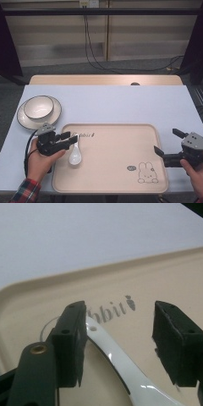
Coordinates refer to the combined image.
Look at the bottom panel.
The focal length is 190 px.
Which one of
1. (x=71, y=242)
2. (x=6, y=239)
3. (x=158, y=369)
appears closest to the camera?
(x=158, y=369)

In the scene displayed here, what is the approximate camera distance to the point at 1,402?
57 millimetres

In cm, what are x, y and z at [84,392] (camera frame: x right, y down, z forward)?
(-1.1, 5.6, 12.2)

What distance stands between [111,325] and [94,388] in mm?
56

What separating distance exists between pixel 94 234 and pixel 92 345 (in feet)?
0.585

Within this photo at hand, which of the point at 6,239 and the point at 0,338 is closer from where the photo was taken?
the point at 0,338

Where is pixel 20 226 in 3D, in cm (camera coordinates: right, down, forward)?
(-9.6, -9.1, 22.6)

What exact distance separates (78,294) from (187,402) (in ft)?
0.399

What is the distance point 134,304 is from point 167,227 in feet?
0.877

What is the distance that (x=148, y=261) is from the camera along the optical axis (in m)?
0.250

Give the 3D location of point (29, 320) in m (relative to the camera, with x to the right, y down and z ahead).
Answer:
(-0.054, 0.012, 0.144)

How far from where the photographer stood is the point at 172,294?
0.745 ft

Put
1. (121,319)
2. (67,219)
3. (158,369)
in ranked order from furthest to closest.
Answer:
1. (67,219)
2. (121,319)
3. (158,369)

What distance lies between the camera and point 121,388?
13.1 cm

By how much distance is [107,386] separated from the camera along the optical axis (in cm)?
12.9

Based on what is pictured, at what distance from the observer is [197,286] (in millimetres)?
259

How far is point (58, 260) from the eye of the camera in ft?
0.678

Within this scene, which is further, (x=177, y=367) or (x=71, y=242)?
(x=71, y=242)

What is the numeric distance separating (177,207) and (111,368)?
1.716ft

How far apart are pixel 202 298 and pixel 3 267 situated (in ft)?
0.748

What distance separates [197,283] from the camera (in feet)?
0.866

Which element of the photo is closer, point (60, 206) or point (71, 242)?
point (71, 242)

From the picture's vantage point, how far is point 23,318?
0.143 metres
